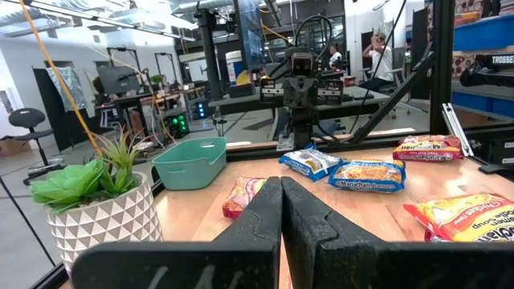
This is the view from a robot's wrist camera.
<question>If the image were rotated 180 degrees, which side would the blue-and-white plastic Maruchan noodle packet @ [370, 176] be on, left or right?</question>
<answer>left</answer>
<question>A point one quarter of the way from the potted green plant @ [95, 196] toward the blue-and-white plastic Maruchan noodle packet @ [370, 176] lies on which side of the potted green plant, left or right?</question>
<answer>right</answer>
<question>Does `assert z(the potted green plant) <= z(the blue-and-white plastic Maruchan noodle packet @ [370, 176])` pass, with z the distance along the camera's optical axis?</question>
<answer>yes</answer>
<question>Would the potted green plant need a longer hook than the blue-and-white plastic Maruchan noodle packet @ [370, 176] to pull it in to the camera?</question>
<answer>no</answer>
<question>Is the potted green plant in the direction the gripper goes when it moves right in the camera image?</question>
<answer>no</answer>
